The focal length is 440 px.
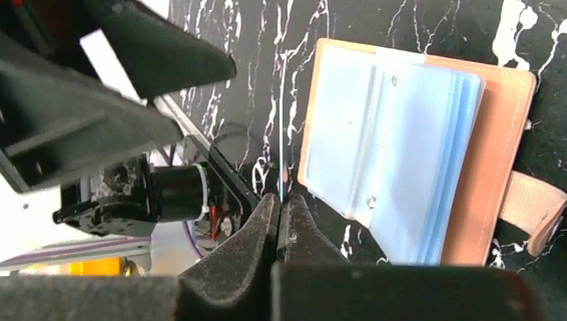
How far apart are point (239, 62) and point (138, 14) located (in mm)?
171

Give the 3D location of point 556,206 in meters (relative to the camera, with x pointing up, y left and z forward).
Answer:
(-0.016, -0.097, 0.149)

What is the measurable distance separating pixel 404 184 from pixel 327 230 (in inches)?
4.21

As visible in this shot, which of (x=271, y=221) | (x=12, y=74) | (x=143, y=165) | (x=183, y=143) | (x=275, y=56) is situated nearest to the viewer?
(x=271, y=221)

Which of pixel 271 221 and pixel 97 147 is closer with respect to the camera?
pixel 271 221

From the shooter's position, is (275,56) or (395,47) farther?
(275,56)

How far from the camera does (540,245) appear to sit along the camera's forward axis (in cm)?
16.1

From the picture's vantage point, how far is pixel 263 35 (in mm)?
380

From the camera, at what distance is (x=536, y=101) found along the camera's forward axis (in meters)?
0.168

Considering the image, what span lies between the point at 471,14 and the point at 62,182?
0.689 ft

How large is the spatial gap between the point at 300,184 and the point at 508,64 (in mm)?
181

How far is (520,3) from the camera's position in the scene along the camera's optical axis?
173mm

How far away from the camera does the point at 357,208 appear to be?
10.01 inches

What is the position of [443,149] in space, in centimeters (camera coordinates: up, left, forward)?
(0.4, -6.5, 17.4)

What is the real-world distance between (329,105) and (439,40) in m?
0.082

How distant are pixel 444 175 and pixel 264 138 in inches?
8.76

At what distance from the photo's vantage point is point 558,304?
16.3 cm

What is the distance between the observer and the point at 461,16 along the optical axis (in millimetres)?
199

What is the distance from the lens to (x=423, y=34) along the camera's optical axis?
22.0 cm

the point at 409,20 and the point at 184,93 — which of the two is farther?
the point at 184,93

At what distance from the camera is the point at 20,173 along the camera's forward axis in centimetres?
20.6

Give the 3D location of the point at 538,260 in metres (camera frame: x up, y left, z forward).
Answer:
(-0.040, -0.103, 0.170)

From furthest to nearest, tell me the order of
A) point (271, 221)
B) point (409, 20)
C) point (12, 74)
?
point (409, 20), point (12, 74), point (271, 221)
